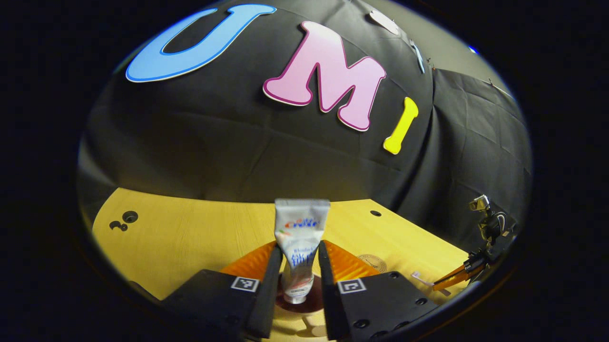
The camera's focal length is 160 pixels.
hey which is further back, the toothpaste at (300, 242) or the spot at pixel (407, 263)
the spot at pixel (407, 263)

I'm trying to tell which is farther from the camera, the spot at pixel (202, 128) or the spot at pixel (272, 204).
the spot at pixel (272, 204)

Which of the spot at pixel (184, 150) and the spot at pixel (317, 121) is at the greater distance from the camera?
the spot at pixel (317, 121)

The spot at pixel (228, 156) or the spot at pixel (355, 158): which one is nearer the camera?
the spot at pixel (228, 156)

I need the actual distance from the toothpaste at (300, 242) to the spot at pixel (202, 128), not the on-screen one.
11.4 inches

